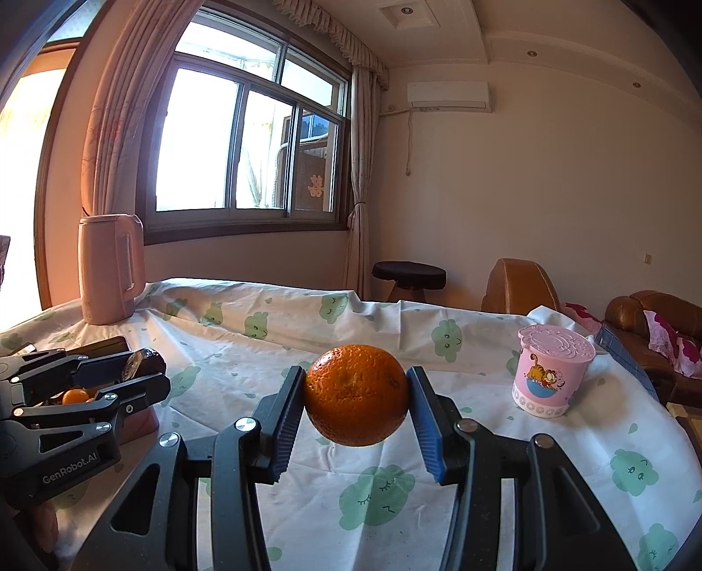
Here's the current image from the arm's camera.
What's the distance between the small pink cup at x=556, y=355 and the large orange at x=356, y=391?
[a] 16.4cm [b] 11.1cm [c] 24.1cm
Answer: [c] 24.1cm
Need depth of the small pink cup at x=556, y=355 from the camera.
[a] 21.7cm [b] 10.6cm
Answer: [a] 21.7cm
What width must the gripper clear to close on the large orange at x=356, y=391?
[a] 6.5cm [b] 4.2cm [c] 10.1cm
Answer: [b] 4.2cm
